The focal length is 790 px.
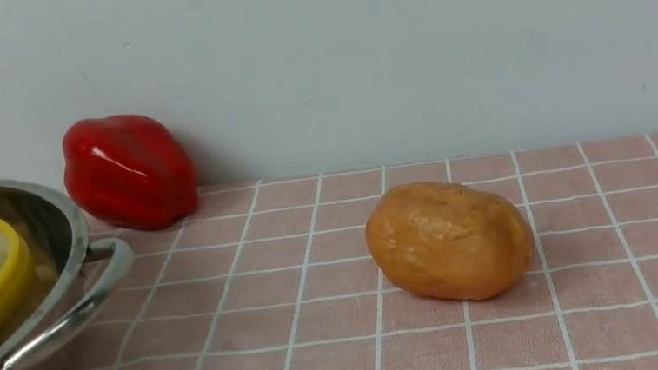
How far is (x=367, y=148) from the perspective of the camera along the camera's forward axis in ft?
1.762

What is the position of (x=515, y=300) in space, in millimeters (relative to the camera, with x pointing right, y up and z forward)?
(90, -56, 375)

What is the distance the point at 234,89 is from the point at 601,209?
0.803 ft

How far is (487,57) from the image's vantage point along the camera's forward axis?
492 millimetres

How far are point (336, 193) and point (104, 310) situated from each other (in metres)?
0.158

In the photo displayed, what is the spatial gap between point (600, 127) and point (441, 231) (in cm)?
20.3

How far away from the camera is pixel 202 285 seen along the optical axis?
0.443 meters

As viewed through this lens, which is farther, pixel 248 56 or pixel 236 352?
pixel 248 56

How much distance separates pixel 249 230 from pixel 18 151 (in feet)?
0.631

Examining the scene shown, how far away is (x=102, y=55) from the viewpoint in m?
0.521

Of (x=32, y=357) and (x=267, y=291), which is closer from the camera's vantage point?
(x=32, y=357)

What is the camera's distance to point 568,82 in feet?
1.625

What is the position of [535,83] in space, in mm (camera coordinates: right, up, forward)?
(131, 64, 499)

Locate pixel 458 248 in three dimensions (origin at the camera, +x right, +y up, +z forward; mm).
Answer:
(59, -29, 358)

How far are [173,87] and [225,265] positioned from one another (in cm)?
13.7

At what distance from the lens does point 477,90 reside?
505mm

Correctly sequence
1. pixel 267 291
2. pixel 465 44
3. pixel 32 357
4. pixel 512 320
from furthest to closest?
pixel 465 44, pixel 267 291, pixel 512 320, pixel 32 357

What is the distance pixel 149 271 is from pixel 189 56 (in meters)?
0.141

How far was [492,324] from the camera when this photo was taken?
1.190 feet

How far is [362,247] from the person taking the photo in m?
0.444

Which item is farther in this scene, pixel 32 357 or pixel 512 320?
pixel 512 320

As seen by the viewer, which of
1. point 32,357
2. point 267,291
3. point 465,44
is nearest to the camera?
point 32,357

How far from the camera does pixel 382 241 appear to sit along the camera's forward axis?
38.4 cm
